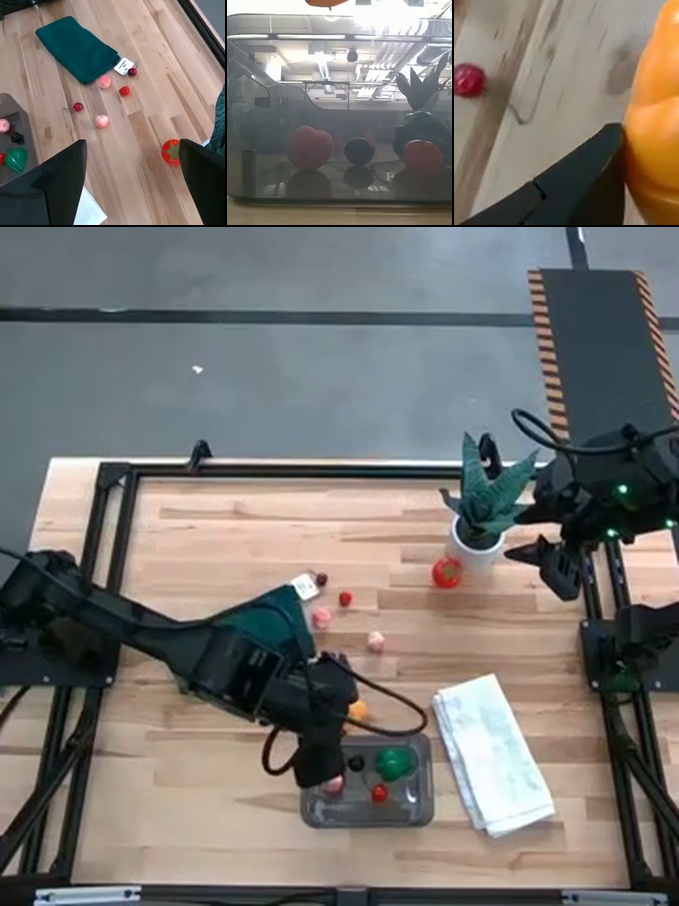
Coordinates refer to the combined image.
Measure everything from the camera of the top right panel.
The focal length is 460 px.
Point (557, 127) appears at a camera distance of 31.3 cm.
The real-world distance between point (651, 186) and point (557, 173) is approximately 2.3 cm.
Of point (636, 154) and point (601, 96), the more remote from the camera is point (601, 96).
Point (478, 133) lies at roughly 31.8 cm from the camera.
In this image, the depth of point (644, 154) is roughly 9.3 cm.
